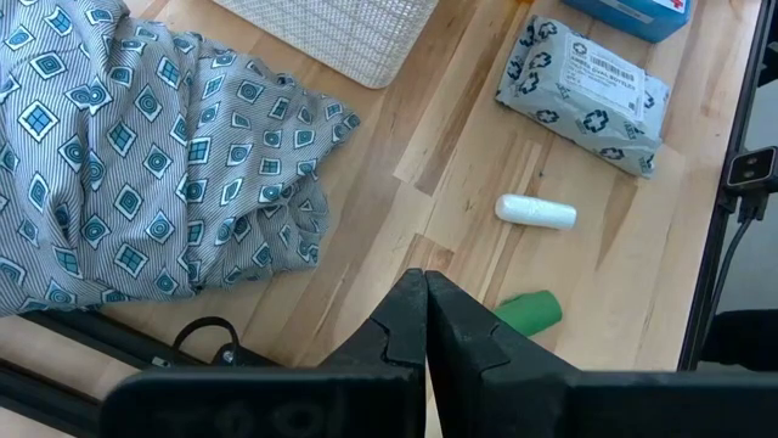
With the picture turned half a revolution, where would the gripper lie relative to the white tube, left or right?
=> right
To drag the wipes pack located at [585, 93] away from the centre of the photo, which way should it be pulled, left or right?
=> right
Seen through the front of a slide of this image, which side holds the wipes pack, left or right?
=> right
From the wrist camera's view, which side of the white tube faces toward the gripper: left or right?
=> left
